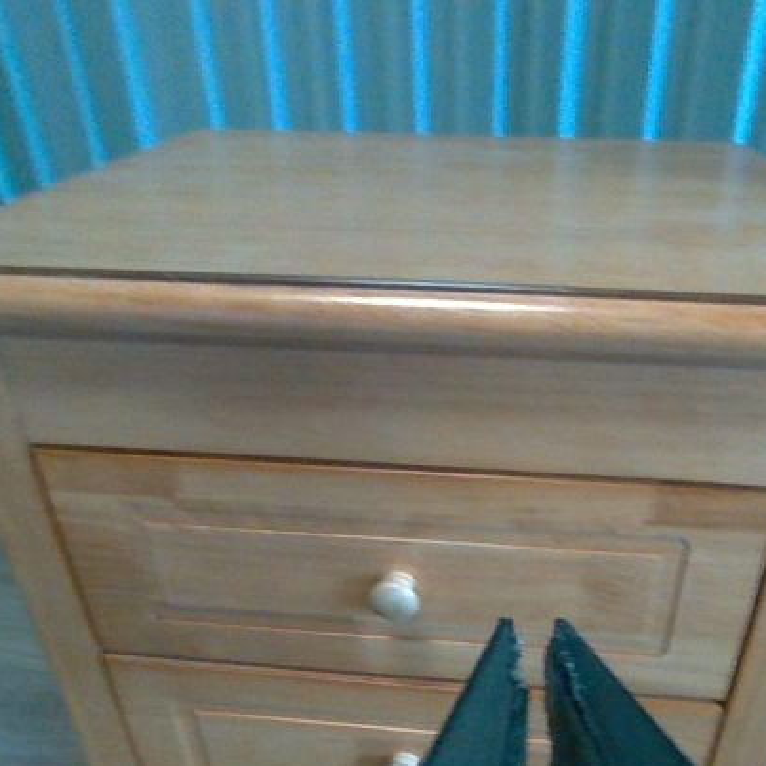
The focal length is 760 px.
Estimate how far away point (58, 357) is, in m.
0.338
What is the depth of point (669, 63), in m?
1.365
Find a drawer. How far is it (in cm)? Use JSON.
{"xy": [206, 557], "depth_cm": 40.2}
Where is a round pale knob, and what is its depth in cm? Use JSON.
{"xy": [397, 599], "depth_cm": 38.5}
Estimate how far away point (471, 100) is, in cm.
145.5
